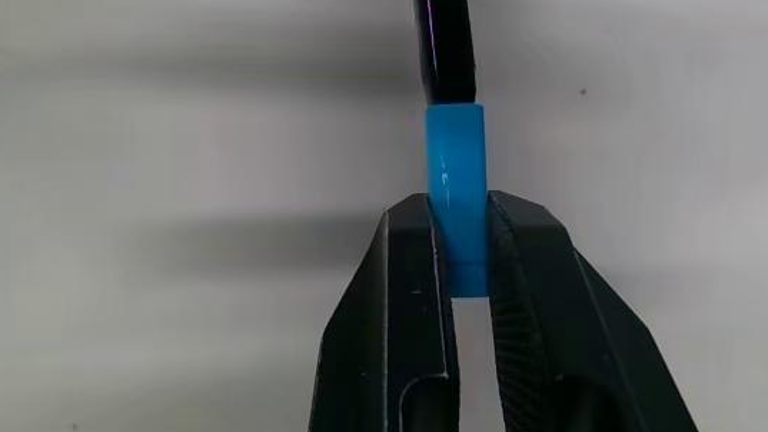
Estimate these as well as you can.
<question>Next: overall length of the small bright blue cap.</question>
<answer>3.2 centimetres</answer>
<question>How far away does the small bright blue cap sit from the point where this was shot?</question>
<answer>9.3 centimetres</answer>
